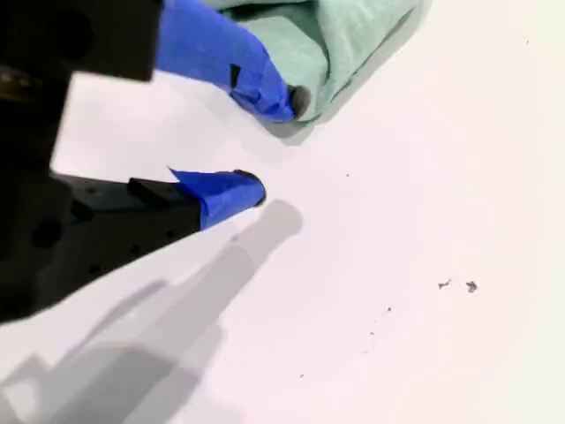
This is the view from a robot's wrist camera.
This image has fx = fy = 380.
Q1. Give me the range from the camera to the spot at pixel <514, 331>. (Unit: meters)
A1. 0.107 m

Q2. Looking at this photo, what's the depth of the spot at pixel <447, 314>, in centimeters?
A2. 11.4 cm

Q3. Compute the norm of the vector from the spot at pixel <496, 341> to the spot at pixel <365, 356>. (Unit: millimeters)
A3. 36 mm

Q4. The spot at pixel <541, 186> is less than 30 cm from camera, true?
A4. Yes

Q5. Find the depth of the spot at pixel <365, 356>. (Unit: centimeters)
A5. 11.3 cm

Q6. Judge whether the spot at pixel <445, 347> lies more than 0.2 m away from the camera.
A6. No

